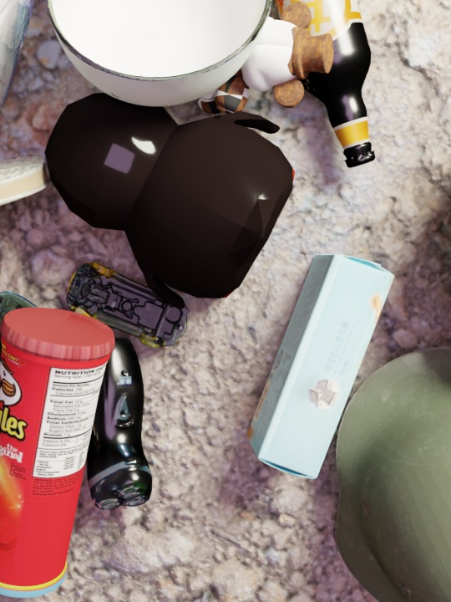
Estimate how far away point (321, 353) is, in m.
0.590
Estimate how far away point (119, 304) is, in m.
0.627
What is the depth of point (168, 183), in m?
0.508
